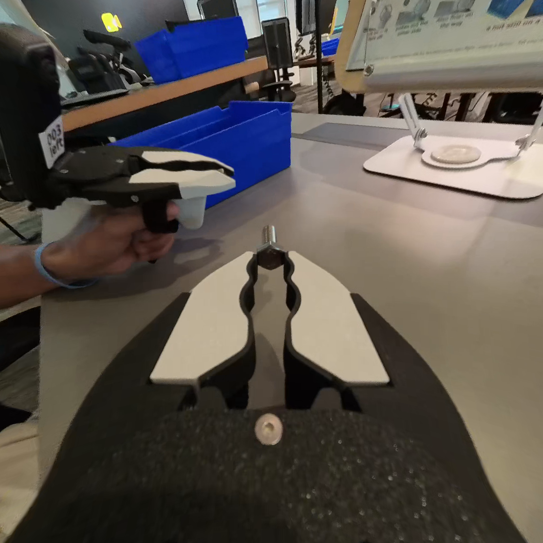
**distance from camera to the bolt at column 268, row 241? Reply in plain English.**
The camera is separated from the bolt at column 268, row 241 by 0.138 m.

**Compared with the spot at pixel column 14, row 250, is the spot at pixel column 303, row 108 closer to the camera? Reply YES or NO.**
NO

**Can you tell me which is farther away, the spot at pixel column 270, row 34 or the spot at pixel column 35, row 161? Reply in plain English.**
Looking at the spot at pixel column 270, row 34 and the spot at pixel column 35, row 161, the one further back is the spot at pixel column 270, row 34.

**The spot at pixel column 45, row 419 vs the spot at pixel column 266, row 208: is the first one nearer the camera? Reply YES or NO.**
YES

